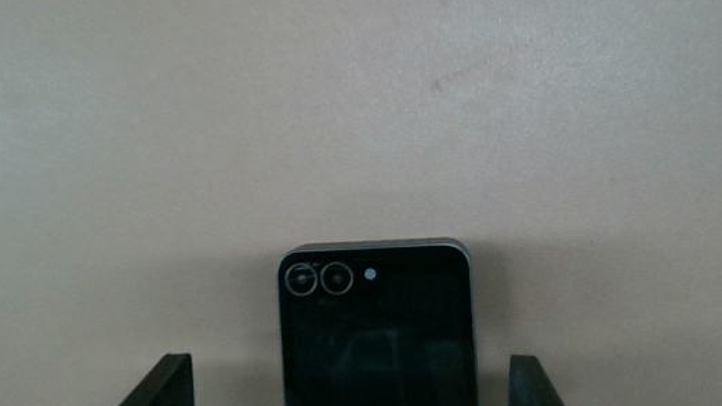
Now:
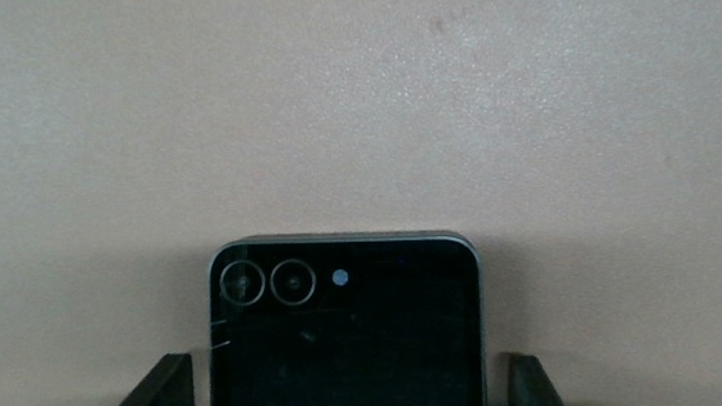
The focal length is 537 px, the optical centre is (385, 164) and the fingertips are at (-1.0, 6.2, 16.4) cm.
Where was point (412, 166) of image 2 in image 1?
[420, 190]
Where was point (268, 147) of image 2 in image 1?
[314, 178]
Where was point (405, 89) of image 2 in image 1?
[413, 133]
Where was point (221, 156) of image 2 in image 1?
[279, 186]
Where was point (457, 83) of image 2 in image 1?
[452, 128]
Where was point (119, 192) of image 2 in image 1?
[206, 215]
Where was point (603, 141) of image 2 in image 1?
[563, 168]
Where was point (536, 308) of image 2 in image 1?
[516, 294]
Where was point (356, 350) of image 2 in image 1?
[383, 325]
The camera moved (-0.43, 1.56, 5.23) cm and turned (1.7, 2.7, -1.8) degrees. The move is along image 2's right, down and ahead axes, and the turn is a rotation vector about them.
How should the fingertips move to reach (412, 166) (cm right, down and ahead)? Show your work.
Same point in image 1: (420, 190)
Lens distortion: small
With the camera's turn undone = (420, 190) rotated by (-1.7, -2.7, 1.8) degrees = (394, 207)
Shift in y = 207 - 166 = 41 px
Pixels from centre = 207 - 164 = 43 px
Depth = (focal length * move down - pixels from centre * move ahead) / shift = (537 * 1.56 - 43 * 5.23) / 41 = (837.72 - 224.89) / 41 = 612.83 / 41 = 14.9 cm
Right of the camera = (x - centre x) * depth / focal length = (412 - 385) * 14.9 / 537 = 0.7 cm
Down from the camera = (y - centre y) * depth / focal length = (166 - 164) * 14.9 / 537 = 0.1 cm
From the fingertips = (right, down, depth) - fingertips = (0.7, 0.1, 14.9) - (-1.0, 6.2, 16.4) = (1.7, -6.1, -1.5) cm
Between the fingers? no
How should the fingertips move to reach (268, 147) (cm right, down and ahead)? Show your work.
Same point in image 1: (314, 178)
Lens distortion: small
With the camera's turn undone = (314, 178) rotated by (-1.7, -2.7, 1.8) degrees = (287, 191)
Shift in y = 191 - 147 = 44 px
Pixels from centre = 191 - 164 = 27 px
Depth = (focal length * move down - pixels from centre * move ahead) / shift = (537 * 1.56 - 27 * 5.23) / 44 = (837.72 - 141.21) / 44 = 696.51 / 44 = 15.8 cm
Right of the camera = (x - centre x) * depth / focal length = (268 - 385) * 15.8 / 537 = -3.4 cm
Down from the camera = (y - centre y) * depth / focal length = (147 - 164) * 15.8 / 537 = -0.5 cm
From the fingertips = (right, down, depth) - fingertips = (-3.4, -0.5, 15.8) - (-1.0, 6.2, 16.4) = (-2.4, -6.7, -0.6) cm
Between the fingers? no
